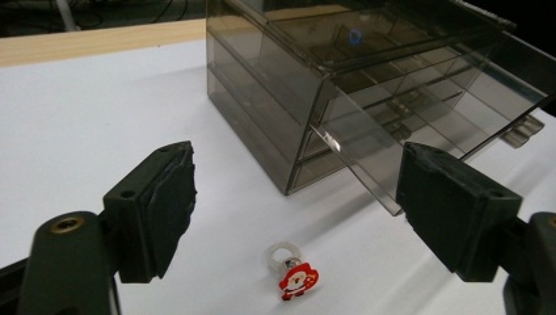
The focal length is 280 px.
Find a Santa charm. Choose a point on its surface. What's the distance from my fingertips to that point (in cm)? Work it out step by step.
Where the fingertips would meet: at (303, 173), depth ≈ 11.2 cm
Santa charm: at (299, 278), depth ≈ 15.3 cm
Ahead = object depth - fingertip depth = 15.3 - 11.2 = 4.1 cm
Right of the fingertips ≈ 0.2 cm
Down from the fingertips ≈ 5.9 cm
Straight-line distance = sqrt(ahead^2 + right^2 + down^2) = sqrt(4.1^2 + 0.2^2 + 5.9^2) = 7.2 cm
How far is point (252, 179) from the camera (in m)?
0.214
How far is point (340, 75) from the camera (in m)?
0.145
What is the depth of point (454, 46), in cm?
20.8
